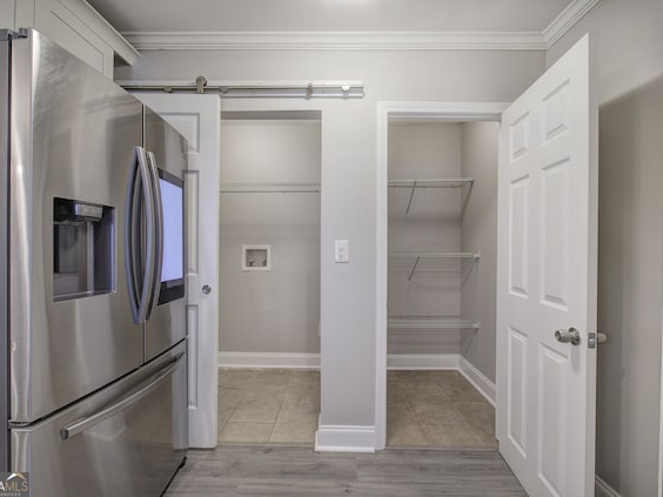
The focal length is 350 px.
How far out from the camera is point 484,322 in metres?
2.94

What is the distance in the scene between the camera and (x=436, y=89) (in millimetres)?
2138

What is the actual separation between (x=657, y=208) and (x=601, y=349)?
0.68m

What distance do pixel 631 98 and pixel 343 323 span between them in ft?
5.72

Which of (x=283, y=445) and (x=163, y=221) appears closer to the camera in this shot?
(x=163, y=221)

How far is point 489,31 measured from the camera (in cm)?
208

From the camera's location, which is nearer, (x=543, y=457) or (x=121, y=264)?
(x=121, y=264)

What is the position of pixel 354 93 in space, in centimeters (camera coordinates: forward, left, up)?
(211, -14, 93)

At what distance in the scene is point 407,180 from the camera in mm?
3269

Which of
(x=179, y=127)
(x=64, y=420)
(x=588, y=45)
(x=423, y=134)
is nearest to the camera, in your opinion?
(x=64, y=420)

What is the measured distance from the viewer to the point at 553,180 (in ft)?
4.98

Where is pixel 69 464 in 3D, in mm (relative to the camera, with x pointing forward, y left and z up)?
(1091, 811, -671)

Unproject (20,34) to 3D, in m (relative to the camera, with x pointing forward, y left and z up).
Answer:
(0.97, 0.86, 0.59)

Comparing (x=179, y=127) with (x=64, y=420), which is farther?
(x=179, y=127)

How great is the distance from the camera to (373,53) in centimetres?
214

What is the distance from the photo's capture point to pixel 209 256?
205 cm

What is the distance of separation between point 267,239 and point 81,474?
99.9 inches

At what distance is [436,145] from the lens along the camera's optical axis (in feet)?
11.4

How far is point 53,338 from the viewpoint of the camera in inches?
40.5

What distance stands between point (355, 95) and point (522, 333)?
5.27 ft

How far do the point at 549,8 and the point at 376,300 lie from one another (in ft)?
6.02

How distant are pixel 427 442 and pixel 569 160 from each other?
5.85ft

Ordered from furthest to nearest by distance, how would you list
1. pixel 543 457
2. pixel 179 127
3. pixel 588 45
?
pixel 179 127
pixel 543 457
pixel 588 45
